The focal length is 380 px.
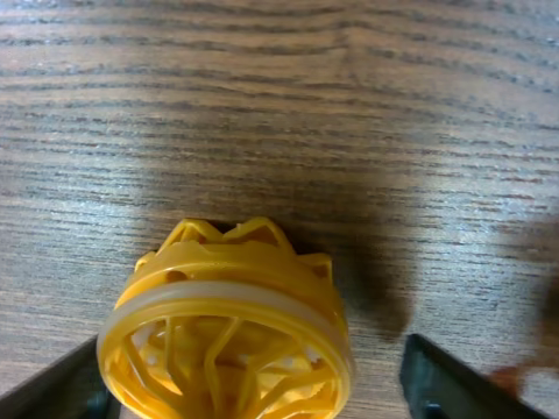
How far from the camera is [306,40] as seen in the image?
61 millimetres

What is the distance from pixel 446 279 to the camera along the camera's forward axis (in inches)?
3.48

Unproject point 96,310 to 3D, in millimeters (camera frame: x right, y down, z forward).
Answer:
(-49, 27, 100)

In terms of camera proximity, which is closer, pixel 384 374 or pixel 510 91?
pixel 510 91

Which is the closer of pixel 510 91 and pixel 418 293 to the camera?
pixel 510 91

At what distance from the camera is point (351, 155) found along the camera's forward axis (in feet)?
0.23

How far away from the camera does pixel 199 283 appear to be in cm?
6.3

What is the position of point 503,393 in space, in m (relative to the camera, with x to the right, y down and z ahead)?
(0.038, 0.031, 0.064)

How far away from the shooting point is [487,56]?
0.06 m

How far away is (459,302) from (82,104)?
9.3 cm

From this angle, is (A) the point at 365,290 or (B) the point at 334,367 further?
(A) the point at 365,290

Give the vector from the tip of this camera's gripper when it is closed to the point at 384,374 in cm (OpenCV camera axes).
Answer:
(3.3, 1.3, 1.5)

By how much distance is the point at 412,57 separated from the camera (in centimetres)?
6.1

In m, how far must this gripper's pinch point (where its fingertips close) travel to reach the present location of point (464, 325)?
0.05

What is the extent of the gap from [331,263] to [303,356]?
0.02m

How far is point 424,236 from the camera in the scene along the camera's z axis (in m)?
0.08

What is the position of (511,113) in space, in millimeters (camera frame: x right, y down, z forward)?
(40, -17, 66)

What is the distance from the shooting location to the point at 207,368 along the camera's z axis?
0.220ft

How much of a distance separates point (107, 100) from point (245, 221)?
35mm

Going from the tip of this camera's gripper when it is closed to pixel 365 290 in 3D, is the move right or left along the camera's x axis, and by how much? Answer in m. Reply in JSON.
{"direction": "right", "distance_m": 0.023}

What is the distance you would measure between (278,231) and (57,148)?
0.05m

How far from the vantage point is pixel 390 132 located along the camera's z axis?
69 millimetres

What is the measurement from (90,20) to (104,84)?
10 millimetres
